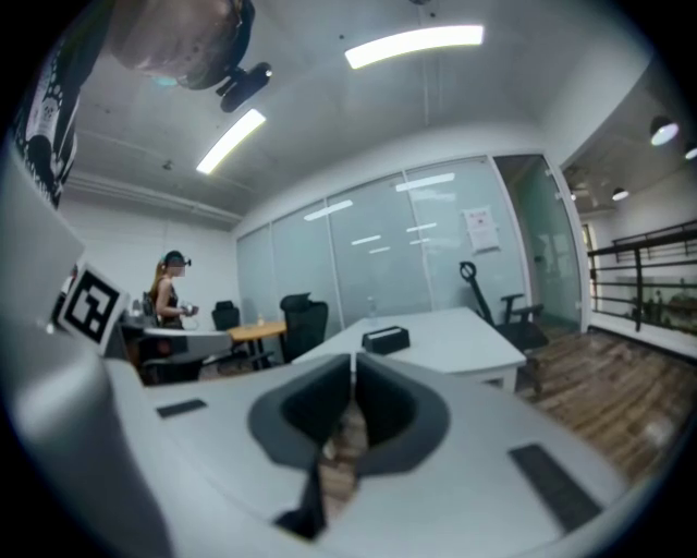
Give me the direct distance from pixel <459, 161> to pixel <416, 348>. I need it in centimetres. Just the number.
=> 208.2
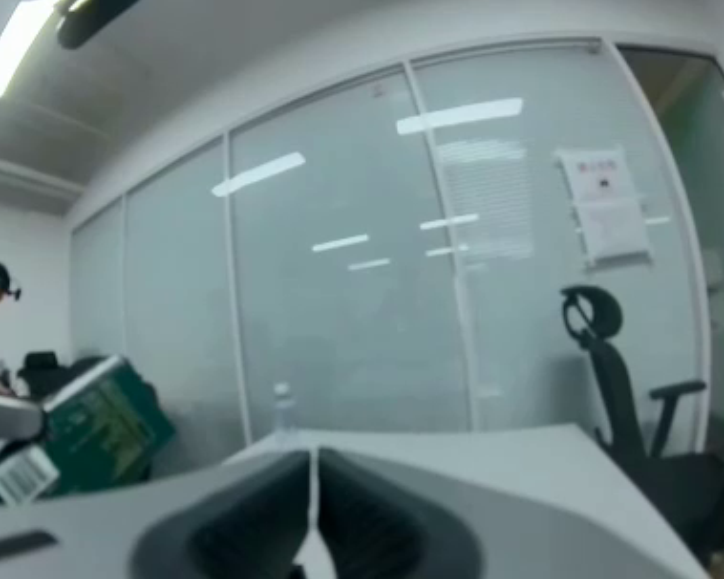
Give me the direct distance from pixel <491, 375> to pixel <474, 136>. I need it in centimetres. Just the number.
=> 98.7
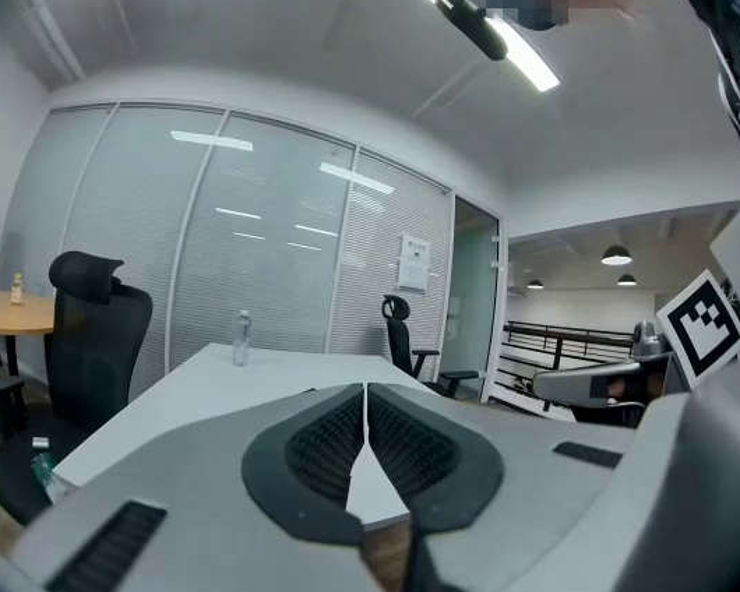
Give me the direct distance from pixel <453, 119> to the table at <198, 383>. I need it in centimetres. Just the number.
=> 327.7
